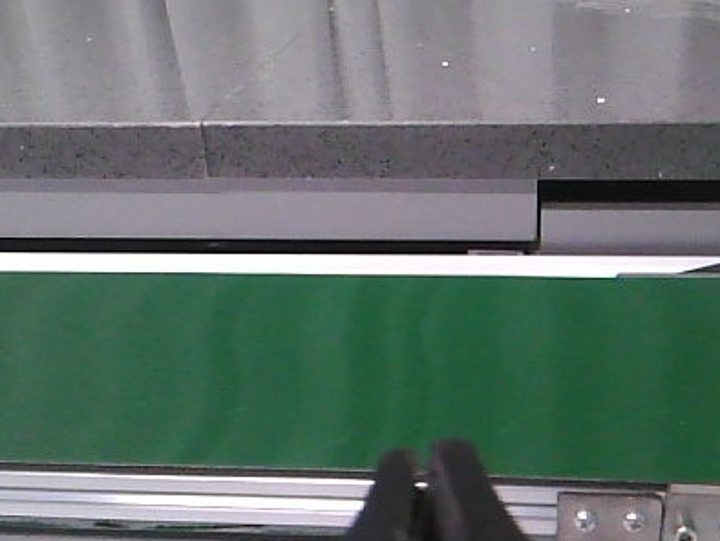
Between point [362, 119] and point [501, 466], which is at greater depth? point [362, 119]
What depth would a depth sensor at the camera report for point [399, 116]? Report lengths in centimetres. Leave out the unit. 59
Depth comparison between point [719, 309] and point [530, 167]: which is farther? point [530, 167]
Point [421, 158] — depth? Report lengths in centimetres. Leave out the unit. 58
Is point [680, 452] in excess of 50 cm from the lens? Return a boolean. false
